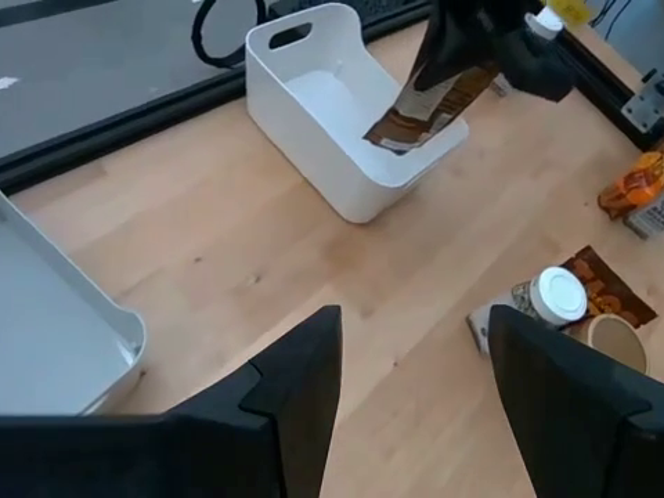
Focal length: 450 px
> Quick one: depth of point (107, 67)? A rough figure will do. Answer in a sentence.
Seen from the camera, point (107, 67) lies at a depth of 147 centimeters.
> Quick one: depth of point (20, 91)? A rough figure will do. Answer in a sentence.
Seen from the camera, point (20, 91) lies at a depth of 135 centimeters.
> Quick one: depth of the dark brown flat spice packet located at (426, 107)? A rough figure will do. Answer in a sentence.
Seen from the camera, the dark brown flat spice packet located at (426, 107) lies at a depth of 38 centimeters.
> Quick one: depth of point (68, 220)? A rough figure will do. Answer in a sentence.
Seen from the camera, point (68, 220) lies at a depth of 37 centimeters.
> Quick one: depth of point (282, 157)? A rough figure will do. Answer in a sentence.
Seen from the camera, point (282, 157) lies at a depth of 45 centimeters.
